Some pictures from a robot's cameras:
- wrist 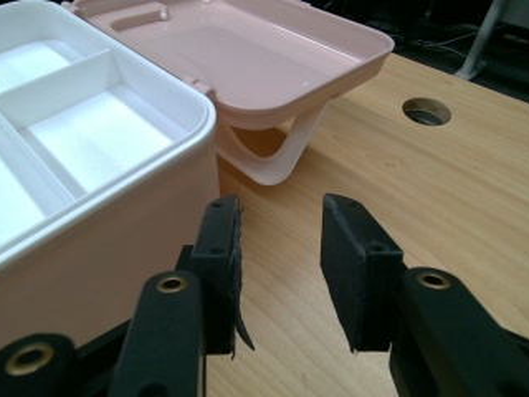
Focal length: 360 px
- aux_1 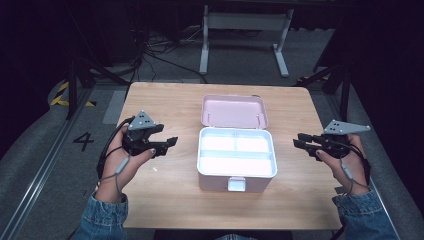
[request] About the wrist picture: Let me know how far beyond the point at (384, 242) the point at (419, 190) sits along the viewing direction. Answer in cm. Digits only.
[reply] 24.0
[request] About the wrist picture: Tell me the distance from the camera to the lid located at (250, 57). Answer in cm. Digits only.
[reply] 30.1
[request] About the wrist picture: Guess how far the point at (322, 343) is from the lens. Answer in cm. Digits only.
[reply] 23.1
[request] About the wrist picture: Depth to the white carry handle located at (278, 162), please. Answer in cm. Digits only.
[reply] 28.0
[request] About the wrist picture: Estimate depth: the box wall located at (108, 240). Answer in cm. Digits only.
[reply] 15.4
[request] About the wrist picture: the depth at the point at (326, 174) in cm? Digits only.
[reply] 32.6
